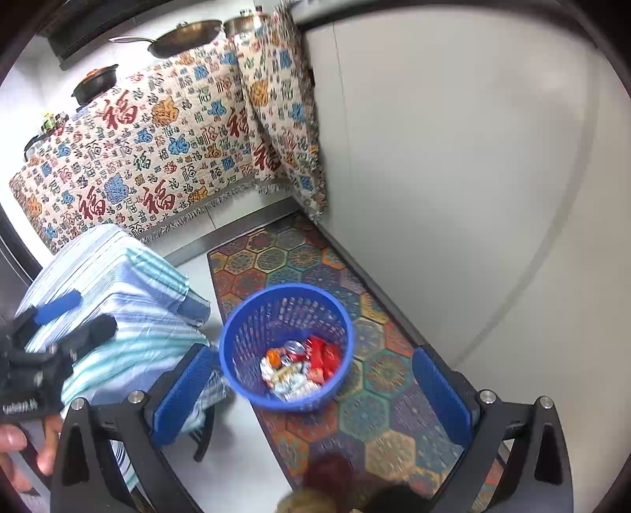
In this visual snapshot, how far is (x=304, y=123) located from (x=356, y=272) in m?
0.56

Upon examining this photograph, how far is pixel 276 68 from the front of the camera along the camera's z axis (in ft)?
1.71

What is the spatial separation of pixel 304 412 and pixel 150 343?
0.49m

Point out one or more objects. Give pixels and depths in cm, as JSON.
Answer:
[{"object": "patterned cloth", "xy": [150, 145], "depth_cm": 64.4}]

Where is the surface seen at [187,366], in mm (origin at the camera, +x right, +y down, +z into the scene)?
(-56, 42, 94)

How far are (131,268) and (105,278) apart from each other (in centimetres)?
6.1

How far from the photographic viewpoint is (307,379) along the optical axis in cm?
63.2

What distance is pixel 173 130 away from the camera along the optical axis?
658 millimetres

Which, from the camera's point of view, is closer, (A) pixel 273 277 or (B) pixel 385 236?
(B) pixel 385 236

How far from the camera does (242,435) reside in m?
0.59

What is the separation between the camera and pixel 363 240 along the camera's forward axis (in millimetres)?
731

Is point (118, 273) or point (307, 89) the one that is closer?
point (118, 273)

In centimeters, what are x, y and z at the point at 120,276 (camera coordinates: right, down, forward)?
(-34.3, 0.8, 33.7)

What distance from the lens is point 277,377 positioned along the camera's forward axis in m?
0.64

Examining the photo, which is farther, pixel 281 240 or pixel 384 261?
pixel 281 240

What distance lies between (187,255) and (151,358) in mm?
861

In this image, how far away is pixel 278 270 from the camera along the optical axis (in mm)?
990

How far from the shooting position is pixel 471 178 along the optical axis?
315 mm
